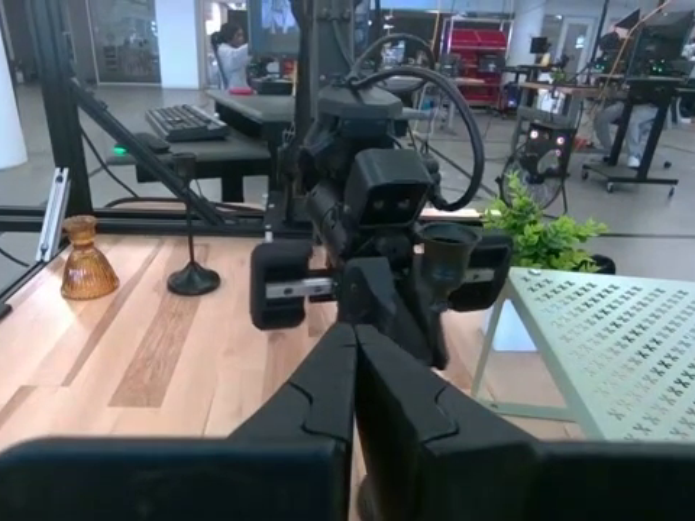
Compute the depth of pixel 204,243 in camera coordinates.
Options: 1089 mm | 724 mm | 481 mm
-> 724 mm
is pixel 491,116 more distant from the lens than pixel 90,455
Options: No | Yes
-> Yes
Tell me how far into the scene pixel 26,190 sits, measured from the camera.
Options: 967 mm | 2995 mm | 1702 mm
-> 2995 mm
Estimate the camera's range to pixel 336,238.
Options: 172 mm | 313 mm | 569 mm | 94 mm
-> 313 mm
